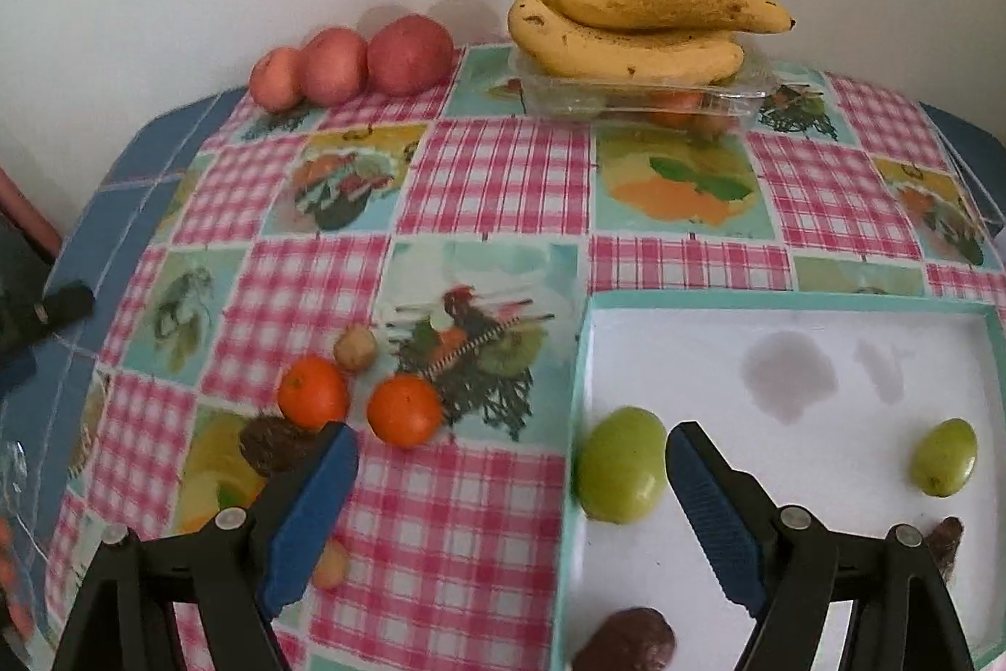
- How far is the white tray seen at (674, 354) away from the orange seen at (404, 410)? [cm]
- 13.6 centimetres
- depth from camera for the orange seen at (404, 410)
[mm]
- About 198 millimetres from the camera.
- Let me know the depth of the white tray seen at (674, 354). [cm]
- It's about 21.6 centimetres away.
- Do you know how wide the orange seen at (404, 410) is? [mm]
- Probably around 35 millimetres.
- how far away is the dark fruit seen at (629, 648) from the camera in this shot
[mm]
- Around 134 millimetres.
